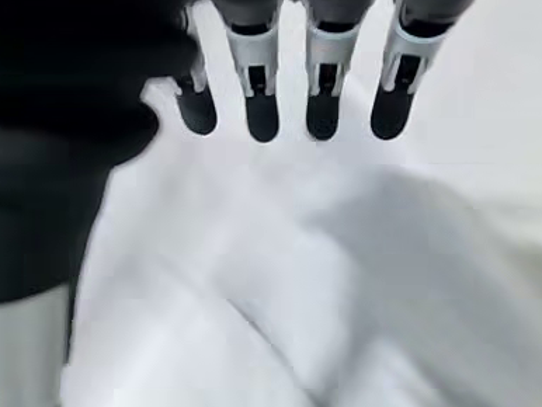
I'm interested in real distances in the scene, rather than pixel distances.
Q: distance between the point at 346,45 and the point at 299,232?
16.6 cm.
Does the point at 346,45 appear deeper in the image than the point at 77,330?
No.
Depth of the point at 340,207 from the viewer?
29.0 cm.
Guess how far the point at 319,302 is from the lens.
27.7 cm.
